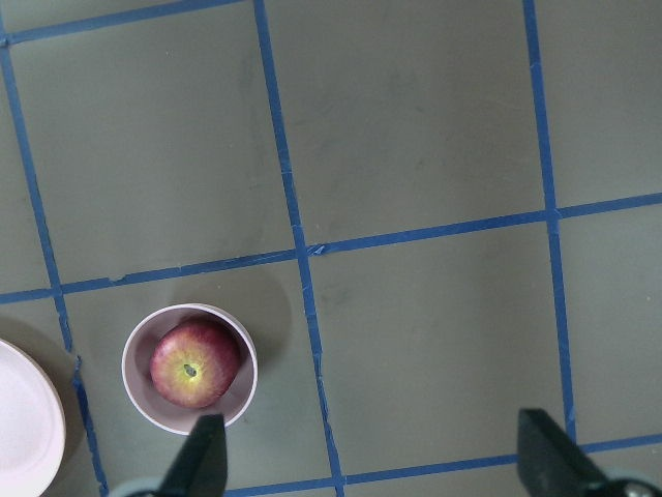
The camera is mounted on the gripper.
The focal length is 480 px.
Check whether the apple measures more than 6 inches from side to side. Answer in JSON.
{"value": false}
Please tell me the depth of the plate as seen from the camera. Give it in inches. Answer in JSON.
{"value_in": 18.8}
How far into the scene is the apple, counting from the camera, in inches? Answer in JSON.
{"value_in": 15.9}
Checking: how far is the apple at 193,362 from the plate at 31,406, in inches? Answer in JSON.
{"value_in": 8.2}
